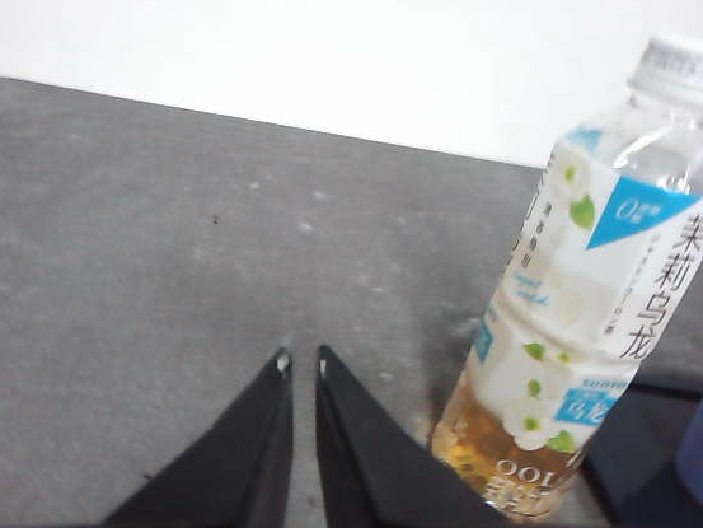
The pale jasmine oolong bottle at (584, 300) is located 134 millimeters from the end effector's fingertips.
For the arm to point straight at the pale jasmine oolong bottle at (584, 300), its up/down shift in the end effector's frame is 29 millimeters down.
